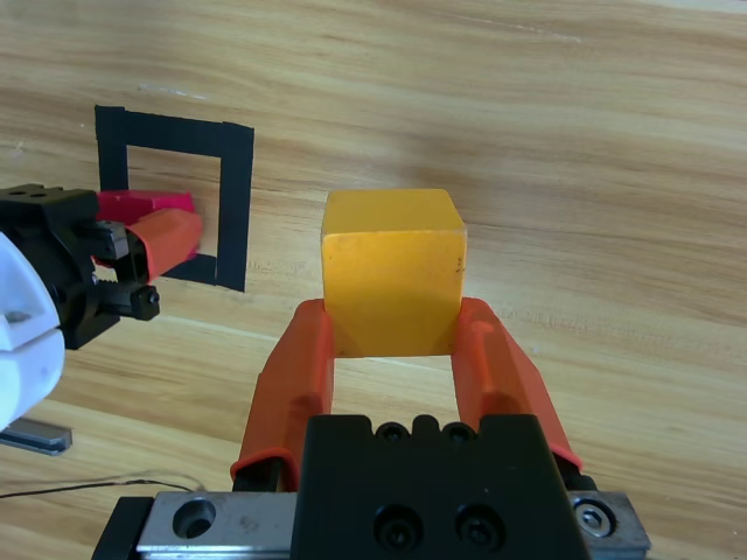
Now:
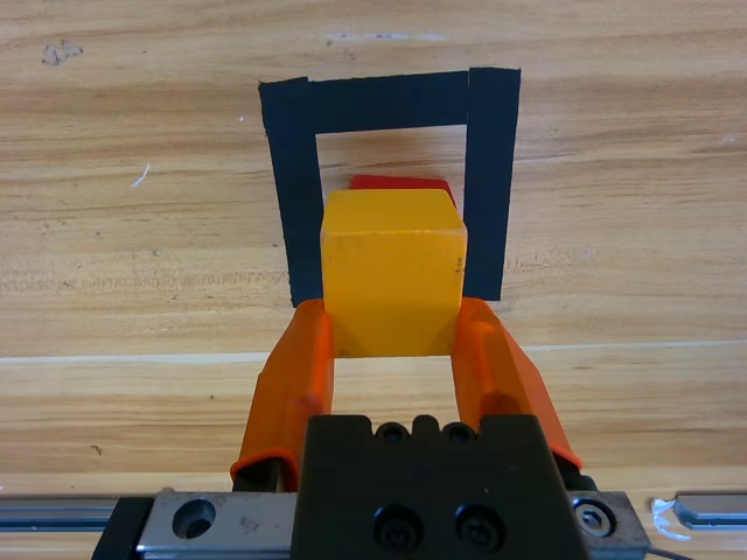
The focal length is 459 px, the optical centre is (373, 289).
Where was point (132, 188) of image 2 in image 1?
[8, 156]
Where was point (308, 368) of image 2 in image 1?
on the gripper
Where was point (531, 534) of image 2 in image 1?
on the gripper
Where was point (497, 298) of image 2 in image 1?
[243, 289]
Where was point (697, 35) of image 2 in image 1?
[362, 128]
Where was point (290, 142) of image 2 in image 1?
[110, 147]
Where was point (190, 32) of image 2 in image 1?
[57, 65]
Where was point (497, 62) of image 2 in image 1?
[239, 121]
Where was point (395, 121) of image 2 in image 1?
[176, 146]
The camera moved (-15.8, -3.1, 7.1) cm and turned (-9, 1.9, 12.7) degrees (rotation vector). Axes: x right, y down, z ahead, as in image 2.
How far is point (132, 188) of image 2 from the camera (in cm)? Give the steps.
Same point in image 1: (8, 156)
Lens distortion: small
Corrected for the turn = (8, 156) rotated by (9, -1.9, -12.7) degrees = (-66, 163)
Shift in x = -66 - 132 = -198 px
Pixels from centre = -66 - 373 = -439 px
Depth = (focal length * move right - pixels from centre * move ahead) / shift = (459 * (-15.8) - (-439) * 7.1) / (-198) = (-7252.2 - (-3116.9)) / (-198) = -4135.3 / (-198) = 20.9 cm
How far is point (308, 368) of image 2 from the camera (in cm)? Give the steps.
Same point in image 1: it moves with the camera, so can't triangulate
Depth: about 11.0 cm
